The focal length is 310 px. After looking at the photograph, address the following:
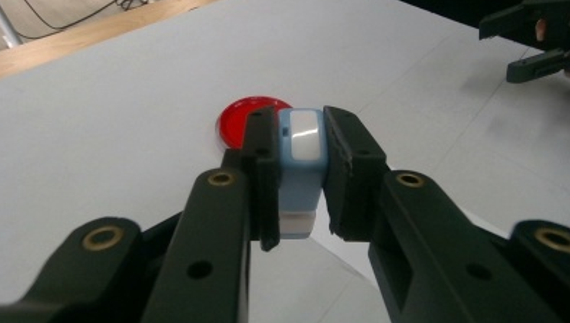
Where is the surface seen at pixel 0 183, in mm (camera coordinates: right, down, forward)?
(-220, 17, 235)

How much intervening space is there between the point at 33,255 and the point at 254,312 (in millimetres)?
152

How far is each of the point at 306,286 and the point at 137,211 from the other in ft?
0.442

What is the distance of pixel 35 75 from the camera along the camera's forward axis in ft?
1.048

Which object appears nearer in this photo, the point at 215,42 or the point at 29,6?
the point at 215,42

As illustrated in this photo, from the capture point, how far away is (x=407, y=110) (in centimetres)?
33.5

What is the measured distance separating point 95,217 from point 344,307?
0.186 m

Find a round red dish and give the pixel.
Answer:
[243,120]

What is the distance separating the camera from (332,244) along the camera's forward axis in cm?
22.7

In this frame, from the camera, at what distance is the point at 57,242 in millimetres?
210

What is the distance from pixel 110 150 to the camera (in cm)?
26.5

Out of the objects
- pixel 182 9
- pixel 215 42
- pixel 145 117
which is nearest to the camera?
pixel 145 117

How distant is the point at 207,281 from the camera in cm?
5.0

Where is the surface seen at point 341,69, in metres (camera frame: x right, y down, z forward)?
(0.067, -0.109, 0.375)

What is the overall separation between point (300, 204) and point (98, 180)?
0.202 m

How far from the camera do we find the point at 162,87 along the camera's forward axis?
0.326 m

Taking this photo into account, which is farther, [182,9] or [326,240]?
[182,9]

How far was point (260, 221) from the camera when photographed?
8.9 centimetres
